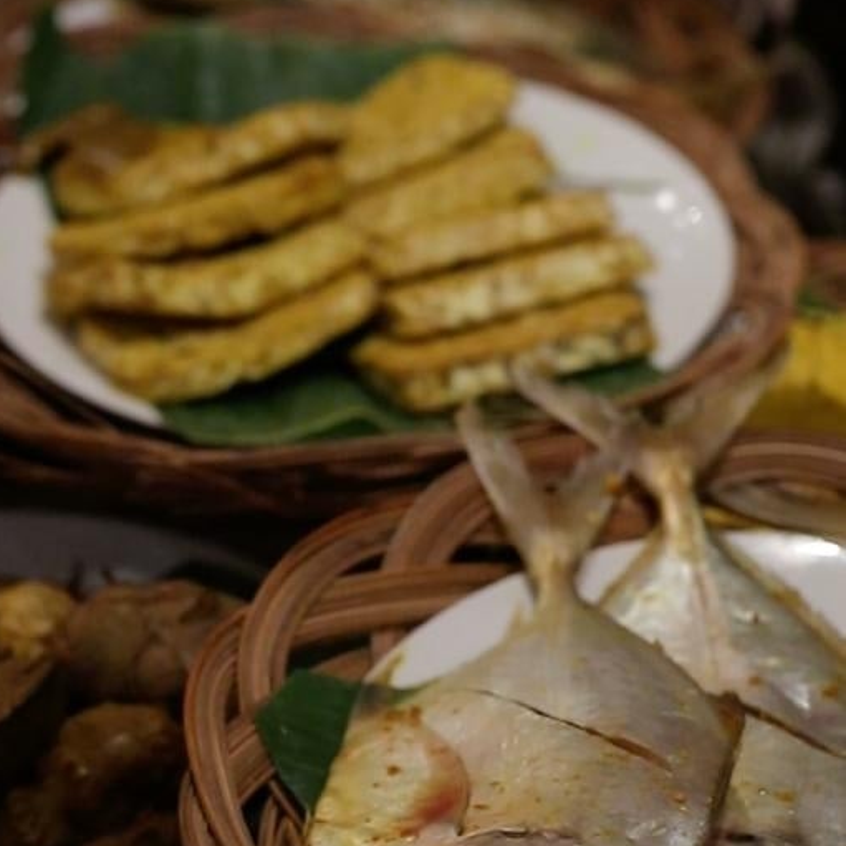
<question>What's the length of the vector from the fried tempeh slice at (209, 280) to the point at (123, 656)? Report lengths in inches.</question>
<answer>It comes to 5.4 in.</answer>
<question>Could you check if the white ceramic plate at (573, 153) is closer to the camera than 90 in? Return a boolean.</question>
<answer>True</answer>
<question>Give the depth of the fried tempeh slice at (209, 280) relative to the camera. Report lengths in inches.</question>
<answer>About 35.4 in.</answer>
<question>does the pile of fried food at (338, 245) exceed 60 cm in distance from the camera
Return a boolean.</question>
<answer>True</answer>
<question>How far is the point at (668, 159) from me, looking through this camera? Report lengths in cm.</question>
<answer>About 97.8 cm.</answer>
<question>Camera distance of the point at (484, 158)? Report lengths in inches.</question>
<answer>The point at (484, 158) sits about 37.6 in away.</answer>
